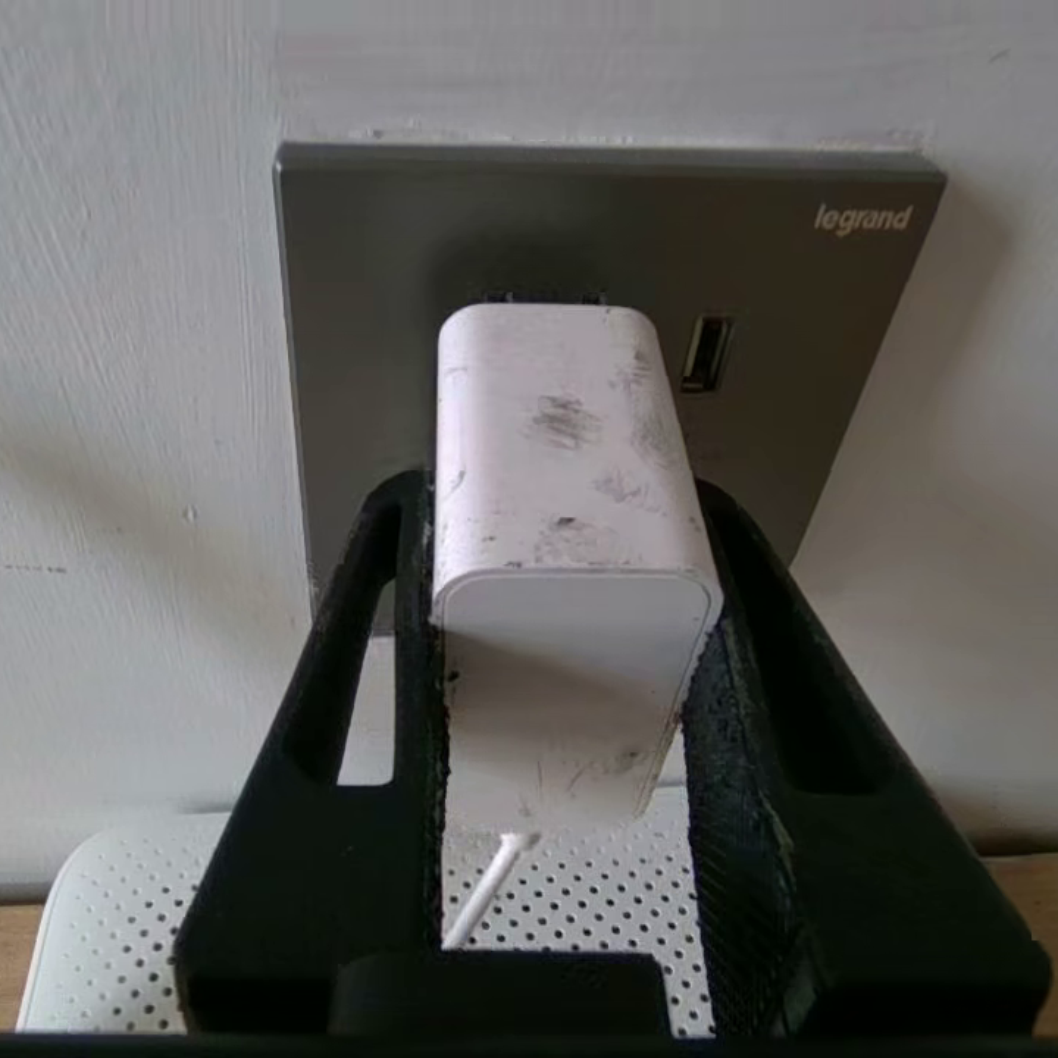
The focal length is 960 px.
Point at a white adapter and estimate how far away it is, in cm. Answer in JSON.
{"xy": [575, 567], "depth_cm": 9.6}
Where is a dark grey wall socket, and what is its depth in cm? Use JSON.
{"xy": [751, 244], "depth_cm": 12.8}
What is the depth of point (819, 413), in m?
0.150
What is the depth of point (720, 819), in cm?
9.3
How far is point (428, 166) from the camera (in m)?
0.118
